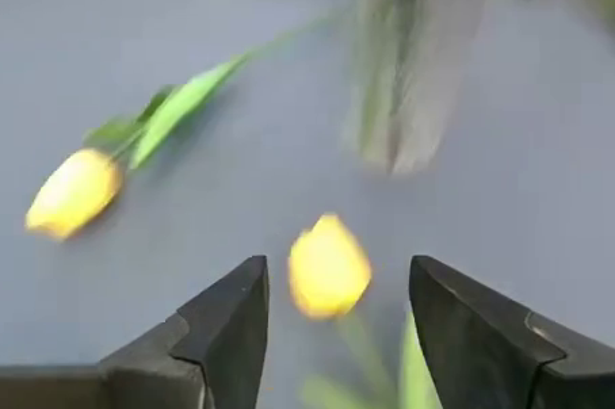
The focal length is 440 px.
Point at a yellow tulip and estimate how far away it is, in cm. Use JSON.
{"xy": [80, 190], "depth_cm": 24.9}
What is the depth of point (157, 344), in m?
0.064
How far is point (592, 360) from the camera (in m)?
0.058
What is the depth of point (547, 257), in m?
0.245
